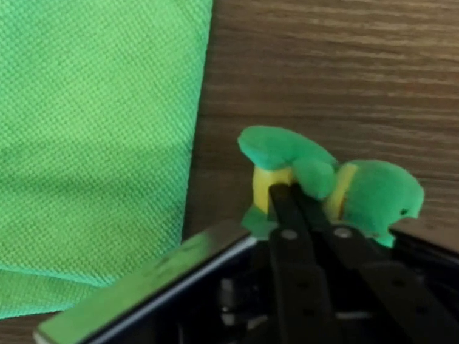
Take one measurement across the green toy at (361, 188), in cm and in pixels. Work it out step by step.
True span ≈ 5.9 cm
Endpoints: (253, 181), (423, 193)
Span in pixels = √((423 − 253)² + (193 − 181)²) = 170 px
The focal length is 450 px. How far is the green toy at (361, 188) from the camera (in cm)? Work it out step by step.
Distance from the camera = focal length × true span / span in pixels = 450 × 5.9 / 170 = 15.6 cm
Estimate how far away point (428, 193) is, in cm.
19.4
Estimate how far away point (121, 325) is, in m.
0.090
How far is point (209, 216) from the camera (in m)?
0.199
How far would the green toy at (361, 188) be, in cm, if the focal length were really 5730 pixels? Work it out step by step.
Distance from the camera = focal length × true span / span in pixels = 5730 × 5.9 / 170 = 198.9 cm
